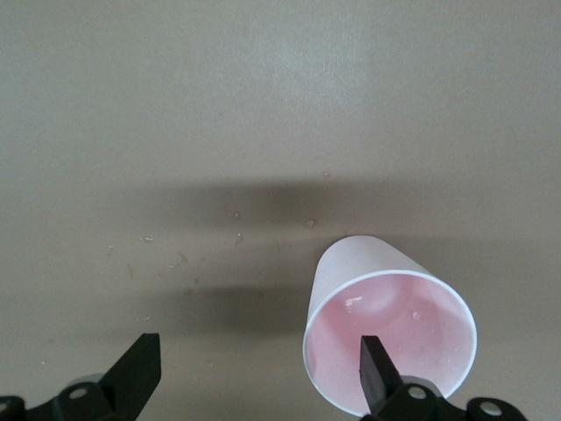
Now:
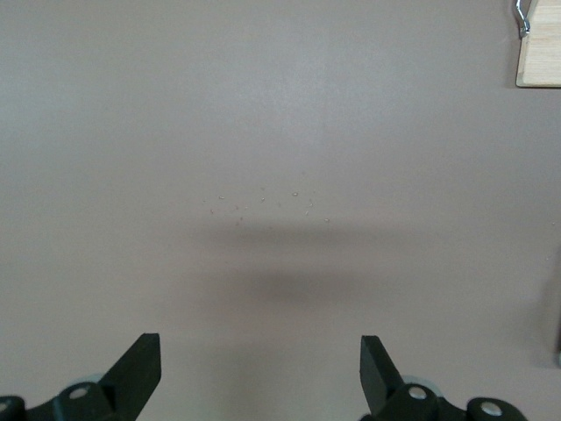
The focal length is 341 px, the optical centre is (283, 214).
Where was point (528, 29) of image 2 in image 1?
out of view
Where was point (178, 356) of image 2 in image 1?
out of view
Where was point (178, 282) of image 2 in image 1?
hidden
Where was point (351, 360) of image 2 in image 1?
out of view
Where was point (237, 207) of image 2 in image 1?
[186, 257]
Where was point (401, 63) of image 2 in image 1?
out of view
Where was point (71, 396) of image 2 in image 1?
on the gripper
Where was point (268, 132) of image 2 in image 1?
[240, 84]
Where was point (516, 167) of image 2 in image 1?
out of view
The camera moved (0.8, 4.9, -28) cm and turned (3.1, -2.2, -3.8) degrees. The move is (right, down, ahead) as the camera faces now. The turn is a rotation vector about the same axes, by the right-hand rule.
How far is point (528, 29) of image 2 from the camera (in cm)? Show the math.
In image 1: out of view, so can't triangulate
Estimated depth: about 43.9 cm
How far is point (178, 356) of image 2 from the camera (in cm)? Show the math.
In image 1: out of view, so can't triangulate
Estimated depth: about 56.5 cm
